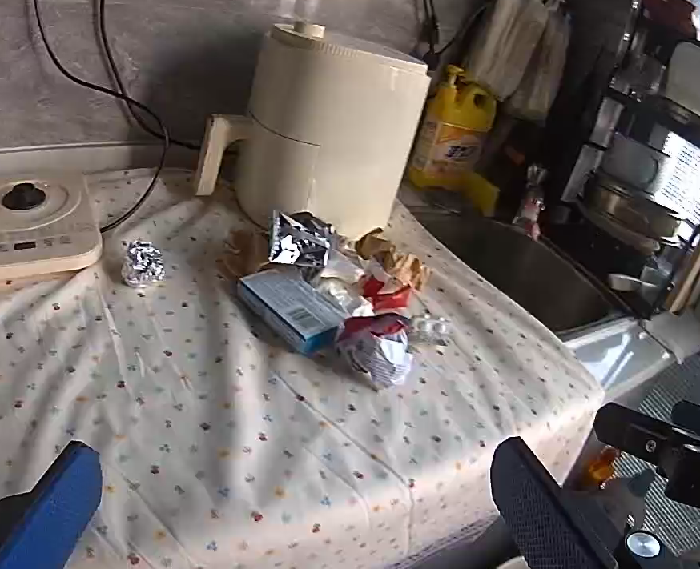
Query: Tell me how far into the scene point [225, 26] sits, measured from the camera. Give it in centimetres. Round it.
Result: Roughly 64 cm.
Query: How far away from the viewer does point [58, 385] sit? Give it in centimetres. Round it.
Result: Roughly 34 cm from the viewpoint.
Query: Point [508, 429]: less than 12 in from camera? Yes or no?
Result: no
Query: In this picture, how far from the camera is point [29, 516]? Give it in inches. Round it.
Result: Somewhere near 3 in.
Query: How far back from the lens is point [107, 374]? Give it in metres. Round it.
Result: Looks like 0.37 m.
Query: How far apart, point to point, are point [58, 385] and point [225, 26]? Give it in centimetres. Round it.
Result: Roughly 56 cm.
